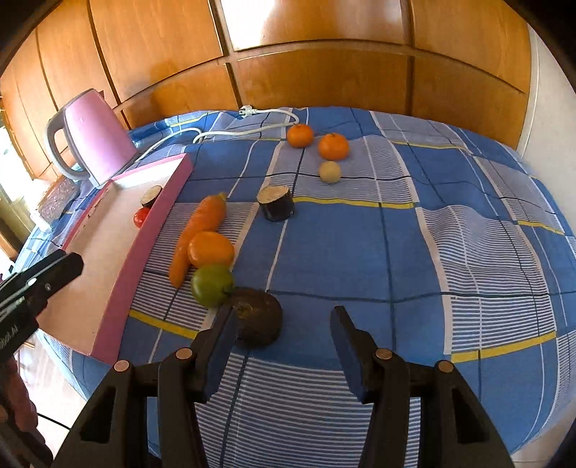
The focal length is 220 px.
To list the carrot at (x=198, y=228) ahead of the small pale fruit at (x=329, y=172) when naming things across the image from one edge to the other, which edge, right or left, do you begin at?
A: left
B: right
A
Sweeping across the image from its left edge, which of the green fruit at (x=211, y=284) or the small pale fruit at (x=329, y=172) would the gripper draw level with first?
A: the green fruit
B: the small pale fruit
A
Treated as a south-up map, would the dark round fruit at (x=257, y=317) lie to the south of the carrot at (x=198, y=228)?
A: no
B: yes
A
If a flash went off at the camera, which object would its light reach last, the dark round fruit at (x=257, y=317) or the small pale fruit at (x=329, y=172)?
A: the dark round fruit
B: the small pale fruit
B
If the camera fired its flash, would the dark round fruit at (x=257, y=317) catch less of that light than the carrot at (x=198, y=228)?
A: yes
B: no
B
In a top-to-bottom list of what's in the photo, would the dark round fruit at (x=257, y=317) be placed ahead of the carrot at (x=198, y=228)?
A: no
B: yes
A
